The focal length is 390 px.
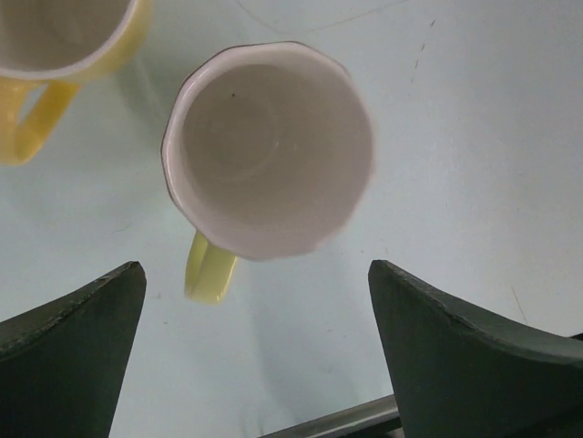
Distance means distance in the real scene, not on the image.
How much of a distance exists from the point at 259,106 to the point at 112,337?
0.589ft

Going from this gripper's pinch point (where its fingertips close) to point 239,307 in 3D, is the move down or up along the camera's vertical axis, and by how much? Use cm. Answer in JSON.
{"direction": "down", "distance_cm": 4.7}

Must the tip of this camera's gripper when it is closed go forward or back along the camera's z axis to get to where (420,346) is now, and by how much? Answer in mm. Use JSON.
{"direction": "back", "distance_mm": 43}

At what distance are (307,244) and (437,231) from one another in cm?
18.6

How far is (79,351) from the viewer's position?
3.63 inches

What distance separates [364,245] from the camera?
0.989 ft

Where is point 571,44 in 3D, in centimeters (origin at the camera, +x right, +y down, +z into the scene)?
(19.9, -12.5, 29.6)

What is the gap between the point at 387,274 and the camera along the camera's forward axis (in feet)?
0.431

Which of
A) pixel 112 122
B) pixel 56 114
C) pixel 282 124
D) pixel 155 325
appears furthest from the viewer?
pixel 155 325

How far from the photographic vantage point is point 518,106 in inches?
11.80

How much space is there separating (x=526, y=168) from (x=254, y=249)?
260 millimetres

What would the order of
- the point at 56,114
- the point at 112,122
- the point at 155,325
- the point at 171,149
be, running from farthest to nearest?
the point at 155,325, the point at 112,122, the point at 56,114, the point at 171,149

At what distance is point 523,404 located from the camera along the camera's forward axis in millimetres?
66

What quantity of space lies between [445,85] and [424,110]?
0.022 m

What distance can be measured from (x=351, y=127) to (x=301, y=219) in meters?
0.045

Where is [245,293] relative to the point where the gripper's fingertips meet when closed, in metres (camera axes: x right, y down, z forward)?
(-0.021, 0.036, 0.140)

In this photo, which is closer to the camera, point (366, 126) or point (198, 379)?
point (366, 126)

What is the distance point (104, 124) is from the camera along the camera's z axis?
23.2 centimetres

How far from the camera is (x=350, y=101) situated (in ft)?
0.516

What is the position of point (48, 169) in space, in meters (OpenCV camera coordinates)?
(-0.151, -0.031, 0.231)

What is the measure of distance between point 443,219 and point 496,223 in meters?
0.049

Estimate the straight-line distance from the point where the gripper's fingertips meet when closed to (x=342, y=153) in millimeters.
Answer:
67

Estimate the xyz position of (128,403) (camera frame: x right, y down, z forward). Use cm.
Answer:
(-12.6, 14.2, 29.1)

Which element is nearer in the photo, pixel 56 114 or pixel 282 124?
pixel 56 114

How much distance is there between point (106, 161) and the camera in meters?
0.238

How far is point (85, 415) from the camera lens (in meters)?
0.095

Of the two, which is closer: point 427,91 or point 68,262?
point 68,262
